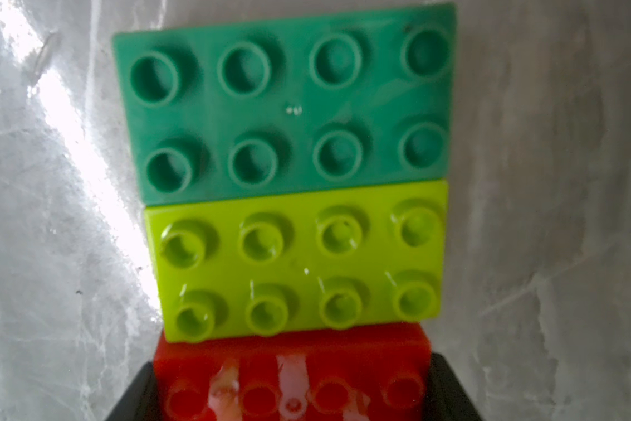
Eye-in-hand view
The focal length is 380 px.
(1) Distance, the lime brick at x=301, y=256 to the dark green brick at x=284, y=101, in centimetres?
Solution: 3 cm
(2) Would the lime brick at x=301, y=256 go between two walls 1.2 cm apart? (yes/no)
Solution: no
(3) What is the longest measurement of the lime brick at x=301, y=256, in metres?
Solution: 0.06 m
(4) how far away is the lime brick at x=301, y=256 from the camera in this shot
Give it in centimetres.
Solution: 8 cm
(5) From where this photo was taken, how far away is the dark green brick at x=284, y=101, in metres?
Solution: 0.07 m
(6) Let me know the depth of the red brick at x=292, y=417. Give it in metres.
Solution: 0.09 m
